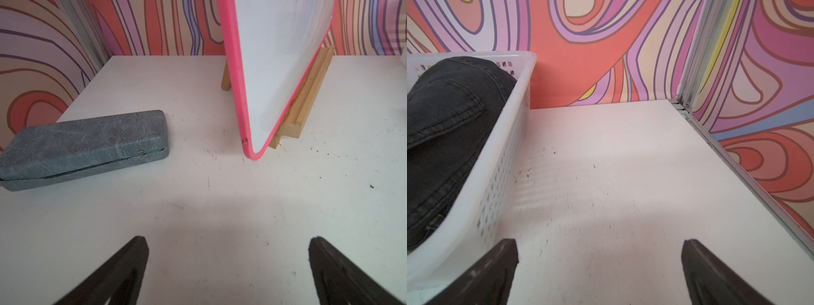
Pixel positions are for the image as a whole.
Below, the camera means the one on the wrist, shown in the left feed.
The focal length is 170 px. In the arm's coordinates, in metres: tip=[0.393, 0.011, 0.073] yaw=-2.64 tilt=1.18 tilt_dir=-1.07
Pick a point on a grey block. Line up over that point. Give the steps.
Grey block: at (82, 148)
Where the gripper would land: (227, 266)
Error right in the image: about -0.150 m
Error up in the image: about 0.094 m
Image right, in the arm's axes = (cos(yaw), sin(yaw)) = (cos(-2.64), sin(-2.64)) = (-0.877, -0.481)
Image up, in the arm's axes = (-sin(yaw), cos(yaw)) = (0.481, -0.877)
Move = error right * image right + error up * image up = -0.150 * (-0.877, -0.481) + 0.094 * (0.481, -0.877) = (0.177, -0.010) m
New position = tip + move = (0.393, 0.011) + (0.177, -0.010) = (0.570, 0.001) m
Length of the move = sqrt(0.177^2 + (-0.010)^2) = 0.177 m
Already lined up (within 0.02 m)? 0.177 >= 0.02, so no
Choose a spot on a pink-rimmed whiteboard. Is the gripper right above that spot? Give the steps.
Pink-rimmed whiteboard: at (273, 66)
Where the gripper would land: (227, 266)
Error right in the image: about 0.034 m
Error up in the image: about 0.099 m
Image right, in the arm's axes = (cos(yaw), sin(yaw)) = (cos(-2.64), sin(-2.64)) = (-0.877, -0.481)
Image up, in the arm's axes = (-sin(yaw), cos(yaw)) = (0.481, -0.877)
Move = error right * image right + error up * image up = 0.034 * (-0.877, -0.481) + 0.099 * (0.481, -0.877) = (0.018, -0.103) m
New position = tip + move = (0.393, 0.011) + (0.018, -0.103) = (0.411, -0.092) m
Length of the move = sqrt(0.018^2 + (-0.103)^2) = 0.105 m
Lined up (within 0.02 m)? 0.105 >= 0.02, so no
